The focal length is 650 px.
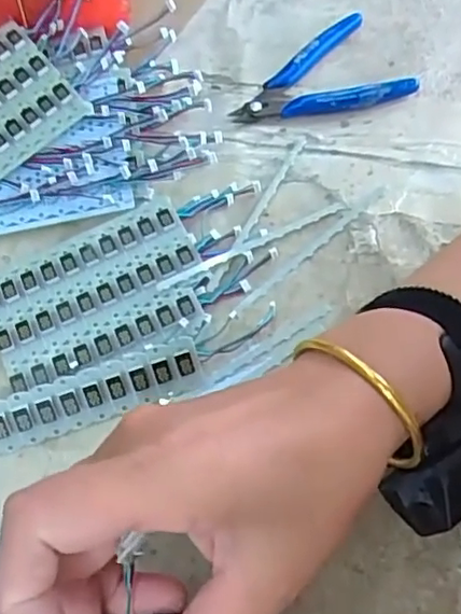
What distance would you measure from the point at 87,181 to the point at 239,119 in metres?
0.111

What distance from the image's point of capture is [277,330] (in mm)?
368

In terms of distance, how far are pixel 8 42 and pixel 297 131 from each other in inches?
8.07

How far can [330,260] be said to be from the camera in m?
0.389

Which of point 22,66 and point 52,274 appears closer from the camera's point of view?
point 52,274

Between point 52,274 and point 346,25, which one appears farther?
point 346,25

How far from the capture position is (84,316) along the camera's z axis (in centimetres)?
37.4

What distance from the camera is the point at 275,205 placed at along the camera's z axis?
0.412 metres

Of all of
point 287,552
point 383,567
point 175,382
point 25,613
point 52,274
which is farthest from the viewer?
point 52,274

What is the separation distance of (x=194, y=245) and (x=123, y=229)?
45 mm

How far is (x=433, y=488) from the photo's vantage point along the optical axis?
0.267 m

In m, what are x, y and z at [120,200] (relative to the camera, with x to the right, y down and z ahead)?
(-0.069, -0.066, 0.407)

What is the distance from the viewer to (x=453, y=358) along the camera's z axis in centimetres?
26.0

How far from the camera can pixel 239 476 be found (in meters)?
0.196

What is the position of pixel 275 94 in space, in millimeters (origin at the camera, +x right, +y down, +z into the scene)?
(30, -145, 452)

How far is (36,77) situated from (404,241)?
10.21 inches

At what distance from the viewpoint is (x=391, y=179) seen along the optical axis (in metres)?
0.416

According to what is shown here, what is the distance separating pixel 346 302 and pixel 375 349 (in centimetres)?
11.0

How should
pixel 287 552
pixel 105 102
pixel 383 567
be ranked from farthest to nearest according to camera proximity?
pixel 105 102 > pixel 383 567 > pixel 287 552

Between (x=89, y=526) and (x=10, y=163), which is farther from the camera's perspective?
(x=10, y=163)

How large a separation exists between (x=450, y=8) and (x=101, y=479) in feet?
1.472

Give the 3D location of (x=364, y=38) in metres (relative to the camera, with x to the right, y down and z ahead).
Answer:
(0.096, -0.193, 0.477)

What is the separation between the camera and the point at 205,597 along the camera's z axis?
0.687 ft
